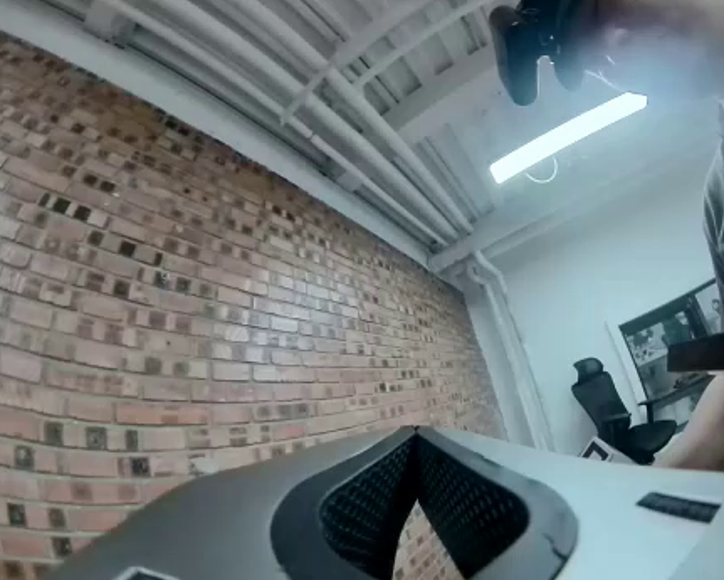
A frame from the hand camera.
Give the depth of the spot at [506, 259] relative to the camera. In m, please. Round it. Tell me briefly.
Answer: Somewhere near 2.4 m.
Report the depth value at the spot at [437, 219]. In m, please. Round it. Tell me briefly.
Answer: Roughly 1.9 m from the viewpoint.
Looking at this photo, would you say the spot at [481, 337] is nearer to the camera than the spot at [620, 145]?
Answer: No.
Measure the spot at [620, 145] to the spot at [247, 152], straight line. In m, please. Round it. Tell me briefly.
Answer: ~2.7 m
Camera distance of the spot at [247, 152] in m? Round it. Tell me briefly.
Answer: About 1.1 m.
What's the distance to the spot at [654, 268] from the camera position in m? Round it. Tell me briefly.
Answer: Depth: 1.3 m.
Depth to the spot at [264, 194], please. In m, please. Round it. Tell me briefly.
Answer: About 1.1 m from the camera.
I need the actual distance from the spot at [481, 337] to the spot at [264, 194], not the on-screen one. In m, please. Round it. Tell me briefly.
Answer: They're about 2.4 m apart.
